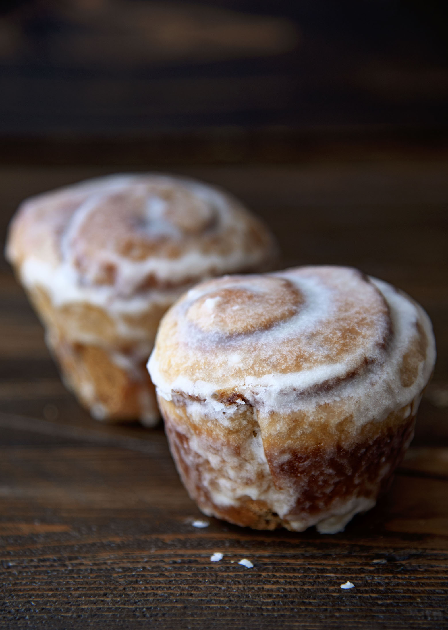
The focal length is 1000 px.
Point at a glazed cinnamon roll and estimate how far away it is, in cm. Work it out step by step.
Pixel: (291, 392)
Edge pixels: (176, 458), (425, 317)
Span in pixels = sqrt((425 - 176)^2 + (458 - 317)^2) = 286 px
True span: about 8.2 cm
Distance from the camera = focal length * true span / span in pixels = 1000 * 8.2 / 286 = 28.7 cm
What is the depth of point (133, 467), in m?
0.352
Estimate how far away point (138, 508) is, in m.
0.326
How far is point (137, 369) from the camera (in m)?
0.367
